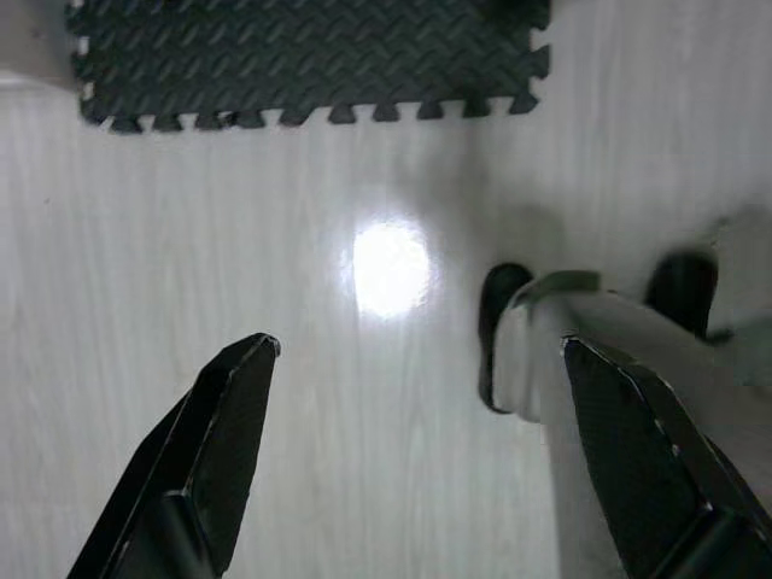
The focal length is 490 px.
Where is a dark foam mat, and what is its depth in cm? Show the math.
Position in the image: (300, 53)
Endpoints: (72, 66), (549, 66)
Apparent size = 549 − 72 = 477 px
Physical size ≈ 58.9 cm
Distance from the camera = focal length × physical size / apparent size = 490 × 58.9 / 477 = 60.5 cm
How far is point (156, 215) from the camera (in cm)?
66.1
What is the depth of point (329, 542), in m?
0.747
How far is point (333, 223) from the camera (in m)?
0.646
